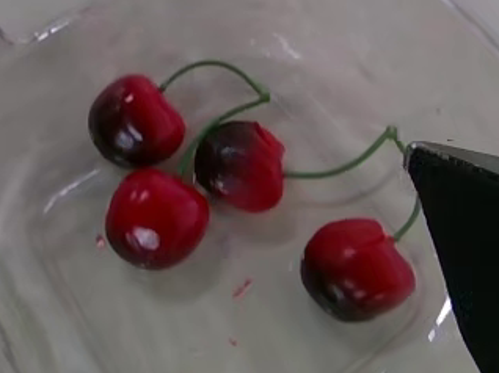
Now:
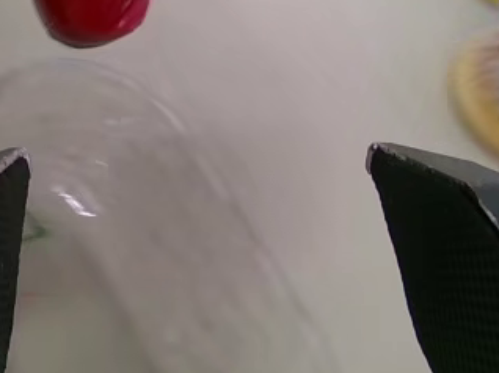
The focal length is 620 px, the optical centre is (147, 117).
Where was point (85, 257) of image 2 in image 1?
[294, 107]
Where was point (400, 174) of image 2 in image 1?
on the gripper
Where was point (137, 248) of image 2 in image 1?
[351, 88]
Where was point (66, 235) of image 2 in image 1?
[269, 87]
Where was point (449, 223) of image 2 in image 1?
on the gripper
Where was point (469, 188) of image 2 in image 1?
on the gripper
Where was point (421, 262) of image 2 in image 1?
on the gripper
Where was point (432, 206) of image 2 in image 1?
on the gripper
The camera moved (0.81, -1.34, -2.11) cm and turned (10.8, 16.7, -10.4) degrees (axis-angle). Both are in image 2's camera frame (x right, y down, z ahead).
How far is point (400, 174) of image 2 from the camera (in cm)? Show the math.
Same point in image 1: it moves with the camera, so can't triangulate
Depth by eye ≈ 9.2 cm
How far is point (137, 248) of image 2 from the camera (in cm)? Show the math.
Same point in image 1: (351, 88)
Lens distortion: small
Corrected for the turn = (351, 88) rotated by (-10.8, -16.7, 10.4) degrees = (157, 224)
Disparity in y = 224 − 248 = -24 px
Pixels from centre = 224 − 117 = 107 px
Depth = (focal length × move down − pixels from centre × move ahead) / disparity = (620 × (-1.34) − 107 × (-2.11)) / (-24) = (-830.8 − (-225.77)) / (-24) = -605.03 / (-24) = 25.2 cm
